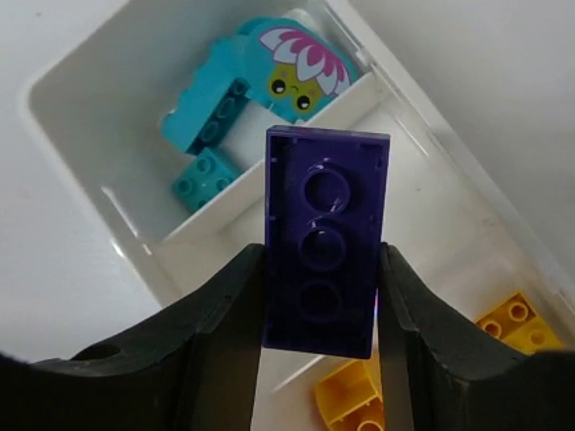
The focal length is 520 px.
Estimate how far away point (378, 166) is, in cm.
12.7
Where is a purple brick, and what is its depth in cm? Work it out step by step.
Location: (325, 174)
Opposite edges: (309, 352), (329, 130)
Size in pixels = √((329 − 309)² + (352 − 130)²) = 223 px
Physical size ≈ 5.9 cm
Depth = focal length × physical size ÷ size in pixels = 520 × 5.9 ÷ 223 = 13.8 cm
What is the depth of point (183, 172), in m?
0.29
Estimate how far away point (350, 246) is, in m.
0.13
